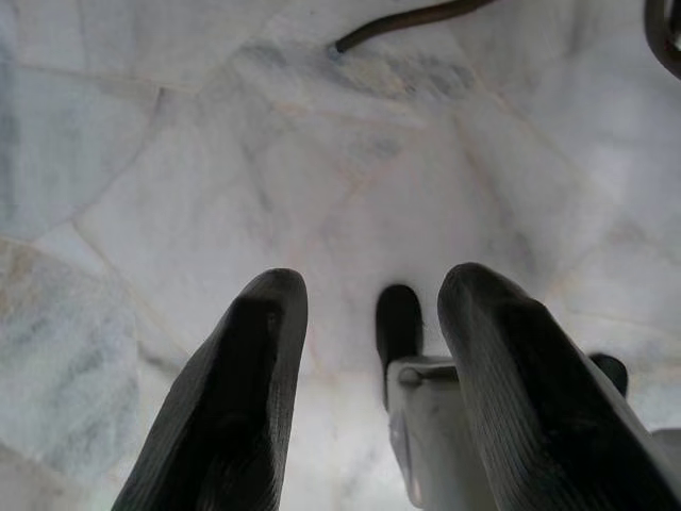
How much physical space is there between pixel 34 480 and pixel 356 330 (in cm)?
60.8

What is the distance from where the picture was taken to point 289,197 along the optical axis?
0.706 m

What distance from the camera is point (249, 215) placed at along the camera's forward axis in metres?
0.712

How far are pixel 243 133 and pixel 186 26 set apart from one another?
0.757ft

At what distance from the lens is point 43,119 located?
0.804 metres

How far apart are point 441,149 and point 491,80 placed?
5.34 inches

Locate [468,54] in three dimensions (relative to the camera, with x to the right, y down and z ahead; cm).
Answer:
(19.7, -31.9, 68.8)

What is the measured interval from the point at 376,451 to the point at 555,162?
0.528m

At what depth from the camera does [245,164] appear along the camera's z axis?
2.357 ft

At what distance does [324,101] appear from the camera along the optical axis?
2.328 feet

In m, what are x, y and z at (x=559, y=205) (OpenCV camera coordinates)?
(0.326, -0.074, 0.659)

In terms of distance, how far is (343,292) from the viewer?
68.8 centimetres

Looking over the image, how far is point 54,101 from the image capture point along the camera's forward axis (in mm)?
807

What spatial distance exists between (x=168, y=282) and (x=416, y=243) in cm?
41.5

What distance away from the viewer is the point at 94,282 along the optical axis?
0.737m

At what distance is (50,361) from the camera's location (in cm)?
73.8

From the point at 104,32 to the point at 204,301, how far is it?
548 millimetres

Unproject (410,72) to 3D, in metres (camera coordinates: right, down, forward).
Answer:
(0.104, -0.293, 0.696)
